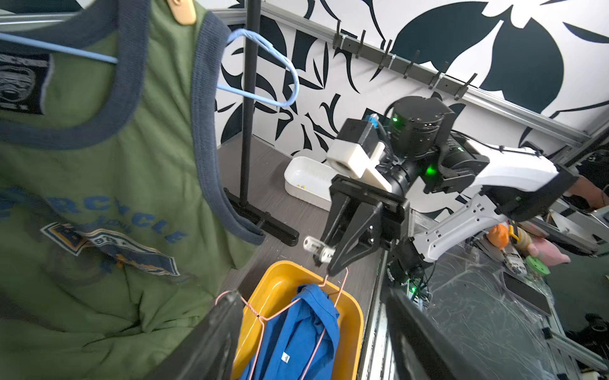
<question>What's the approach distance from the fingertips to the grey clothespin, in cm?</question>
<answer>About 11.4 cm</answer>
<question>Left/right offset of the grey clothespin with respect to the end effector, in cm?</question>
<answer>0.7 cm to the right</answer>
